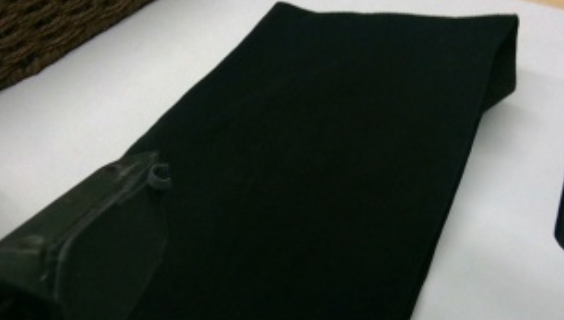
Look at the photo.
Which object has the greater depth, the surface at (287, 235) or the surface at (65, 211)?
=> surface at (287, 235)
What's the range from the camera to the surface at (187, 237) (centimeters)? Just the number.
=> 20.7
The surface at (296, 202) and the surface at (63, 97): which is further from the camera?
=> surface at (63, 97)
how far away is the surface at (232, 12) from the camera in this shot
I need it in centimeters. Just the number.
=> 34.5
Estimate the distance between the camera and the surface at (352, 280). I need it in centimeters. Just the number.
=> 18.7
